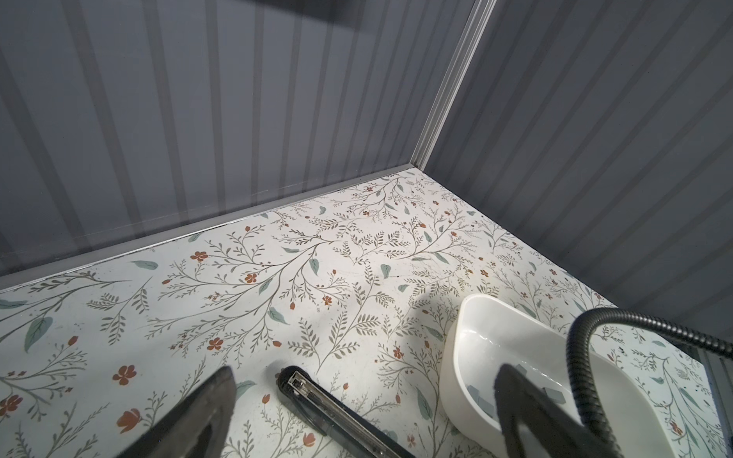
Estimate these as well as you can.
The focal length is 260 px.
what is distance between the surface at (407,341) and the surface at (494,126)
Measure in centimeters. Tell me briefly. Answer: Estimated: 58.0 centimeters.
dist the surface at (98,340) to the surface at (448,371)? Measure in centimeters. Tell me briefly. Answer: 35.8 centimeters
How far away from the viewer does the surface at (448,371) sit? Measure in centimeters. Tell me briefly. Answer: About 28.8 centimeters.
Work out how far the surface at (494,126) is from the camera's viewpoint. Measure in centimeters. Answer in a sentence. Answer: The camera is 68.4 centimeters from the surface at (494,126).
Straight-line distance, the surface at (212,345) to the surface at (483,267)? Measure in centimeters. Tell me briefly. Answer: Just about 46.9 centimeters.
